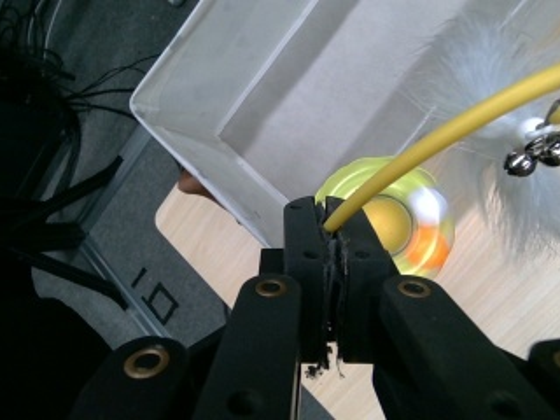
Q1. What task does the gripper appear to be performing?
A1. The gripper appears to be moving a feathered toy with bells by its yellow rod, near a white bin.

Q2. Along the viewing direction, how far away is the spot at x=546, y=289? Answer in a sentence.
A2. Relative to the camera, the spot at x=546, y=289 sits at a depth of 17.4 inches.

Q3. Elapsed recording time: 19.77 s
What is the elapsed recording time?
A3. 19.77 seconds

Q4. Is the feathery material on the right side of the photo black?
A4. No, it is white.

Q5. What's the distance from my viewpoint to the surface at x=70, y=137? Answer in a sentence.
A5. From the lens, the surface at x=70, y=137 is about 62.1 inches away.

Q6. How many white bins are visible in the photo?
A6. There is one white bin visible.

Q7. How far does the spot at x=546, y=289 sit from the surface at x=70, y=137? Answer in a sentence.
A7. The surface at x=70, y=137 and the spot at x=546, y=289 are 66.3 inches apart.

